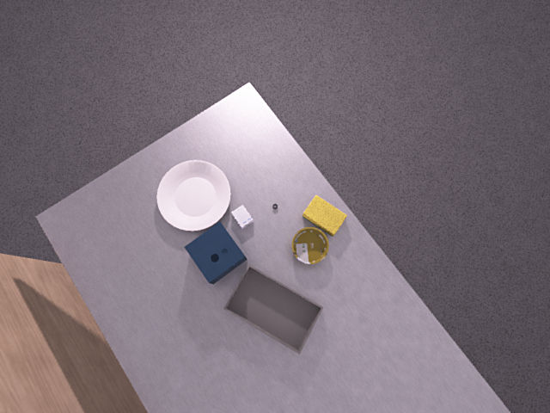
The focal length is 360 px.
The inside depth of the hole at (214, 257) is 0.4 inches.
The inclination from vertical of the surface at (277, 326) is 90°.
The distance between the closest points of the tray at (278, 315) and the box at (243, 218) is 3.9 inches.
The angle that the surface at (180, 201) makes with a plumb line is 90°.
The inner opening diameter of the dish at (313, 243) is 3.5 inches.
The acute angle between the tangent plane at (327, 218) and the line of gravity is 90°.
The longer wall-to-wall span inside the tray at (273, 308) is 8.0 inches.
